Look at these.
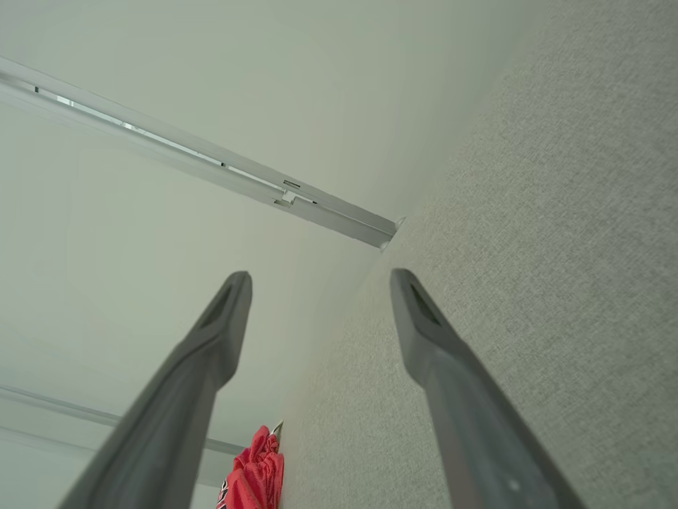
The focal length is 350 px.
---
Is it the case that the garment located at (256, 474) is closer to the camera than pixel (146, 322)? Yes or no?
Yes.

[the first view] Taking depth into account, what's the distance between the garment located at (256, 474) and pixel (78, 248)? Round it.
68 centimeters.

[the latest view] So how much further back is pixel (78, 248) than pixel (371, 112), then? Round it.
14 centimeters.

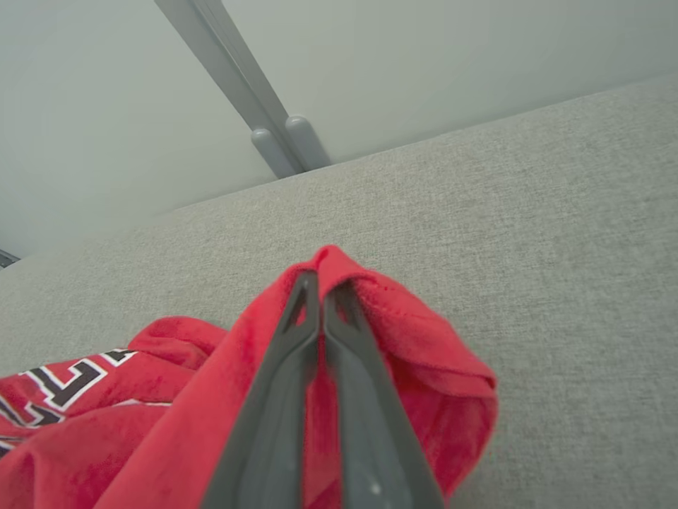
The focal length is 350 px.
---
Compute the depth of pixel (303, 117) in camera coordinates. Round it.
56 centimeters.

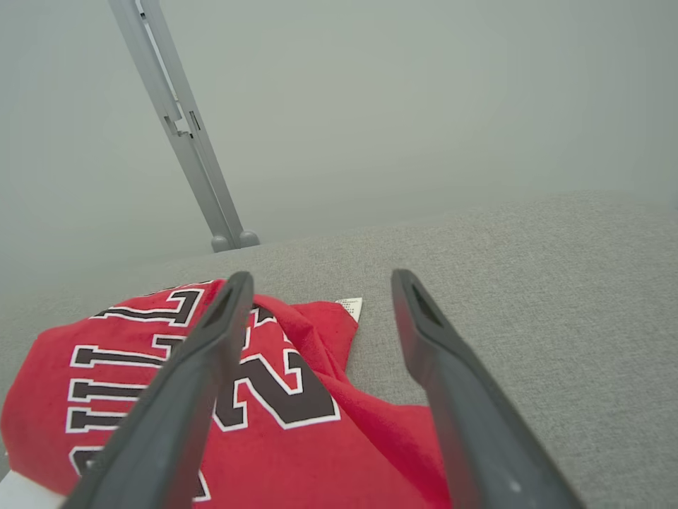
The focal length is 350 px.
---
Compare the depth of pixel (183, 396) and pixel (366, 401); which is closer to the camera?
Pixel (183, 396).

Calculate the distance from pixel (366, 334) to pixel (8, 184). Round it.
88 centimeters.

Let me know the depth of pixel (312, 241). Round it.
45 centimeters.

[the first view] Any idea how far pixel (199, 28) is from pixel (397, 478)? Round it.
69 centimeters.

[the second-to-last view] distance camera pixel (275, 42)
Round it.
45 centimeters.

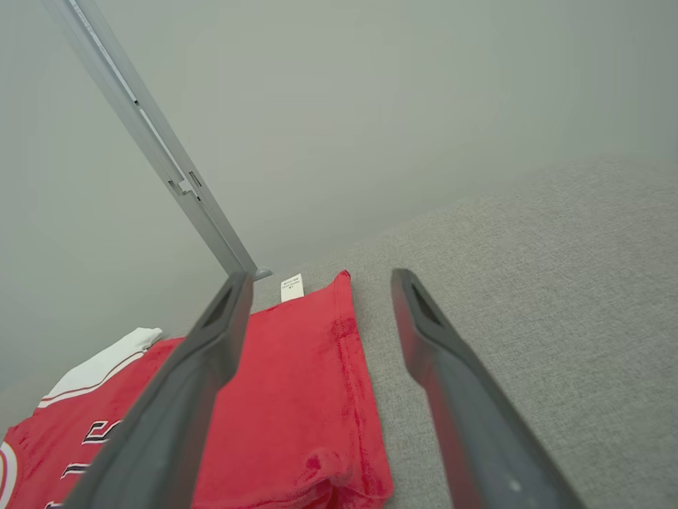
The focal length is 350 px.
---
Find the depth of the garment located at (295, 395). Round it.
27 centimeters.

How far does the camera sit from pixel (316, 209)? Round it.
75 centimeters.

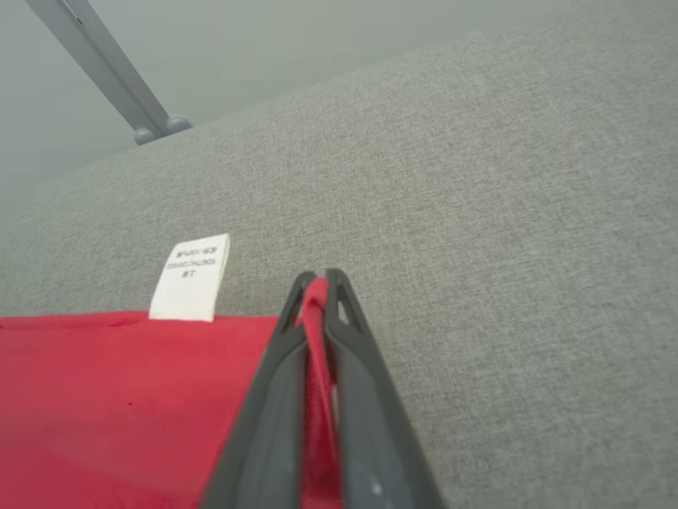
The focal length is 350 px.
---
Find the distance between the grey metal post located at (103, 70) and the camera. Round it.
50 centimeters.

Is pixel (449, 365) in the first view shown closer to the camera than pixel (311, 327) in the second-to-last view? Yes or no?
Yes.

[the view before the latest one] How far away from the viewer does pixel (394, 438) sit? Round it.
22 centimeters.

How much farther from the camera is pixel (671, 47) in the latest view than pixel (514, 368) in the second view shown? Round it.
5 centimeters.

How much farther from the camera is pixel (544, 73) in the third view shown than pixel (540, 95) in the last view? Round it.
40 centimeters.

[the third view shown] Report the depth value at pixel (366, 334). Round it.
29 centimeters.

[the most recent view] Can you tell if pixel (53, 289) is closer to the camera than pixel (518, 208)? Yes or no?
No.

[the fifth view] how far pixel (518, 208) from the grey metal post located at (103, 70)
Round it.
62 centimeters.

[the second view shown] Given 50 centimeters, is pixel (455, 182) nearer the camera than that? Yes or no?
Yes.

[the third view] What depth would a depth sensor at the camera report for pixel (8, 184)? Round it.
69 centimeters.

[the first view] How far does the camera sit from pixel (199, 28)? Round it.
56 centimeters.

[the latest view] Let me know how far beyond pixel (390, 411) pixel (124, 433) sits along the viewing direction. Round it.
7 centimeters.

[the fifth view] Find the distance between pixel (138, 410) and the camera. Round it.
14 centimeters.

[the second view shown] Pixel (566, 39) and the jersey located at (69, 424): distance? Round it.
60 centimeters.

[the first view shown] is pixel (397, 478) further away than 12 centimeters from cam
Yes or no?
Yes.

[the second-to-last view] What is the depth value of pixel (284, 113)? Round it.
65 centimeters.

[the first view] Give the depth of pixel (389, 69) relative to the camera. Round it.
61 centimeters.

